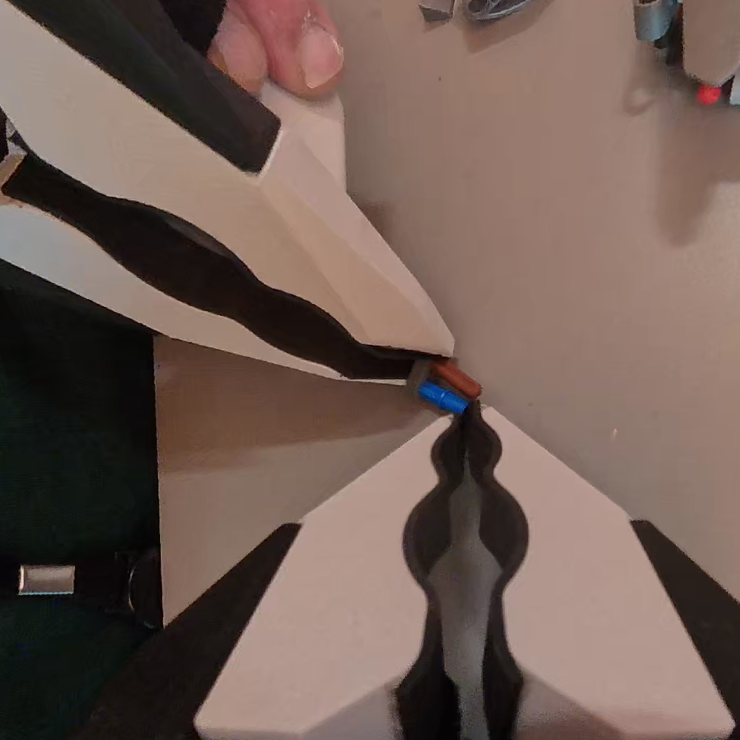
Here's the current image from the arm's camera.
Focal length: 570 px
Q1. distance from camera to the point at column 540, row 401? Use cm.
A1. 14.4 cm.

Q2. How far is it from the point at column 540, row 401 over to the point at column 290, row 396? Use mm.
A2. 81 mm.

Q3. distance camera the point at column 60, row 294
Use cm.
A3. 15.2 cm.

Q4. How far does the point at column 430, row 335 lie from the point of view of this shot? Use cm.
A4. 14.3 cm.

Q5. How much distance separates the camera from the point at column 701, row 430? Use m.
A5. 0.122 m.

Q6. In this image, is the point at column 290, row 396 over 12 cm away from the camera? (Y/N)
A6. Y.

